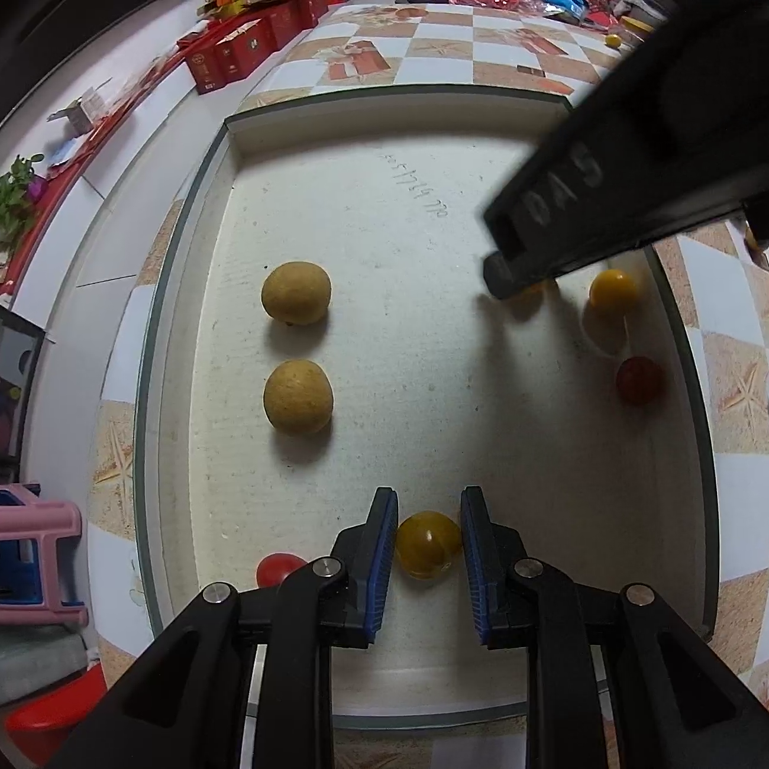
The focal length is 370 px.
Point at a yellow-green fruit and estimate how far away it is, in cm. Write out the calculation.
Location: (296, 398)
Edge pixels: (298, 359), (298, 434)
Apparent size = 434 - 359 = 75 px
Physical size ≈ 2.5 cm
Depth = focal length × physical size / apparent size = 370 × 2.5 / 75 = 12.3 cm
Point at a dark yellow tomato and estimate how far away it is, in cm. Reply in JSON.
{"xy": [427, 546], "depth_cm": 10.6}
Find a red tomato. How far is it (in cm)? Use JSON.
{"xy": [273, 567], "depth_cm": 10.7}
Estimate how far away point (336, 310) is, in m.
0.145
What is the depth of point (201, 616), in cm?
5.5
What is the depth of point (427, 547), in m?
0.106
